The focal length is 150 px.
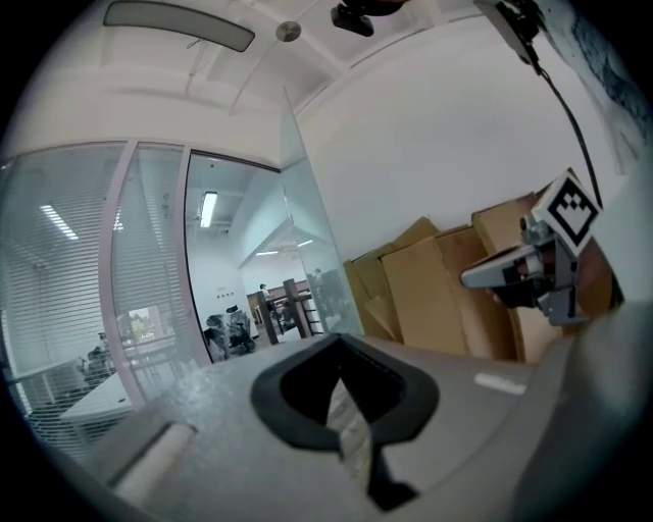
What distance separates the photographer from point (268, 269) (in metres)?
4.319

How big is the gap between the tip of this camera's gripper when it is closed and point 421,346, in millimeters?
729

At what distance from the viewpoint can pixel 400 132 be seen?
91.0 centimetres

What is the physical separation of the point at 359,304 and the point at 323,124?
1.821 metres

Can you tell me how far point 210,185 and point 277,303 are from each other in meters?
3.012

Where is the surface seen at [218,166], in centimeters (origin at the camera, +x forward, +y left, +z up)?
(206.1, 193.5, 159.3)

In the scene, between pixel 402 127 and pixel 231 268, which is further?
pixel 231 268

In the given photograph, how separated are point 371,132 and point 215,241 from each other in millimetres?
4156

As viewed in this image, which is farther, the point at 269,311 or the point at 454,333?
the point at 269,311

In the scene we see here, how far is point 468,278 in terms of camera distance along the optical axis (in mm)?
162

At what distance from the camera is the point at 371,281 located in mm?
948

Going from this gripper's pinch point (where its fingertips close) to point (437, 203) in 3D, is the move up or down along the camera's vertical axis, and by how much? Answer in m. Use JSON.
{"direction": "up", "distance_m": 0.409}

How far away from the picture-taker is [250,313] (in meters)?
3.570

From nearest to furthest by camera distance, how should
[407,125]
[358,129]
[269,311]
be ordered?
1. [407,125]
2. [358,129]
3. [269,311]

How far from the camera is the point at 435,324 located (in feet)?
1.926

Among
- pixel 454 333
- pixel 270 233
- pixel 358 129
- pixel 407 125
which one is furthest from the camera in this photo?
pixel 270 233

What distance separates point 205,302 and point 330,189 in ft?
11.847

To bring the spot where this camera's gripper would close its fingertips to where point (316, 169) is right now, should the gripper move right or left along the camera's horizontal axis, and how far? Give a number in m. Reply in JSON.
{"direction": "left", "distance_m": 0.156}

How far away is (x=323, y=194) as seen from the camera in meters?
1.416

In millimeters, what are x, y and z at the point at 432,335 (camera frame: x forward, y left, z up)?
(582, -460, -353)

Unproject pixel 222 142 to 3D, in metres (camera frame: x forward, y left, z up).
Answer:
(0.910, 0.877, 0.948)

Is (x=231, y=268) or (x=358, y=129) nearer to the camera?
(x=358, y=129)

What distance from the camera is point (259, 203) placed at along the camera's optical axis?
2.495 metres

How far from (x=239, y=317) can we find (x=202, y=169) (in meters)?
2.822

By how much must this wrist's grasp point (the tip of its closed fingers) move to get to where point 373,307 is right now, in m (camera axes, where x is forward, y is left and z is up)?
(0.665, -0.219, -0.205)

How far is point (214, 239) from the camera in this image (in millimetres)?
3435

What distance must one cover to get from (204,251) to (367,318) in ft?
13.356
